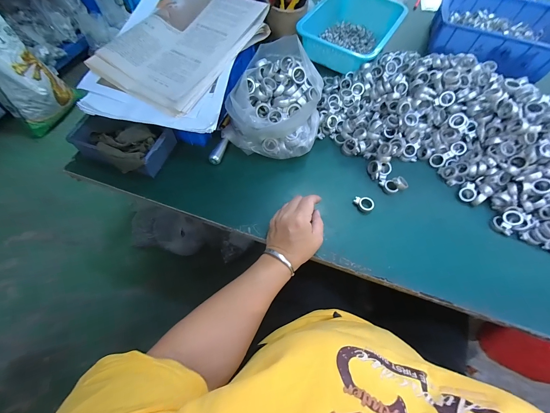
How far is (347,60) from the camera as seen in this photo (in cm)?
54.5

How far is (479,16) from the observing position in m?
0.650

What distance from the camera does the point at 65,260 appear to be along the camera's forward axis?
107.4 cm

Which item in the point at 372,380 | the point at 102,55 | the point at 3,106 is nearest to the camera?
the point at 372,380

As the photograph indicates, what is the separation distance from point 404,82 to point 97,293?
4.646 feet

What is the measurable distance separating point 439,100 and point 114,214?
143.4 cm

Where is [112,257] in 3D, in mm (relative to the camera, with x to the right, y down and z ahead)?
(-807, 254, 1239)

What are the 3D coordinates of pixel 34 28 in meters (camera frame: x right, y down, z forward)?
(-1.243, -0.923, 1.290)

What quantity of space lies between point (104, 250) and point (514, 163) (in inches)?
59.29

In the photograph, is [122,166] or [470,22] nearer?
[122,166]

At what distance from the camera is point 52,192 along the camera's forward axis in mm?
1197

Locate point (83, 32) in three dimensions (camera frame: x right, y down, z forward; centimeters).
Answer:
(-110.0, -99.5, 142.9)

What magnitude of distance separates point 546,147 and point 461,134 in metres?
0.115

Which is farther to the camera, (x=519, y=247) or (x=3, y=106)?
(x=3, y=106)

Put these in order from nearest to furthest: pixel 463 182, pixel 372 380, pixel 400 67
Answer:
1. pixel 372 380
2. pixel 463 182
3. pixel 400 67

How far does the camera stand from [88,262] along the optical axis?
1.148 meters

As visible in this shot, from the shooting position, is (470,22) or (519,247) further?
(470,22)

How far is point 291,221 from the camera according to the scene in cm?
35.5

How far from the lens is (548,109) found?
40.3 centimetres

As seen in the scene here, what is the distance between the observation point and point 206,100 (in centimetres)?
40.1

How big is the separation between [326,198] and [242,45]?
0.314m

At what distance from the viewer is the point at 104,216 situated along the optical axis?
128.9 cm

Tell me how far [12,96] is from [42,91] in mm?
112
